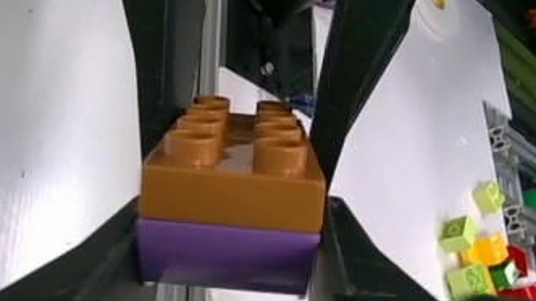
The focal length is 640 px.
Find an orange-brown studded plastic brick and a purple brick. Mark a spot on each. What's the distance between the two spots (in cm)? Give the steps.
Orange-brown studded plastic brick: pixel (220, 170), depth: about 11.4 cm
Purple brick: pixel (181, 253), depth: about 11.5 cm
Offset in the image plane: about 1.6 cm
Depth offset = 11.5 - 11.4 = 0.1 cm
Total distance = sqrt(offset in the image plane^2 + depth offset^2) = sqrt(1.6^2 + 0.1^2) = 1.6 cm
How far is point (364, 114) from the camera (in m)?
0.664
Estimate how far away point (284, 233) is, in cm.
11.4
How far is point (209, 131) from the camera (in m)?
0.130
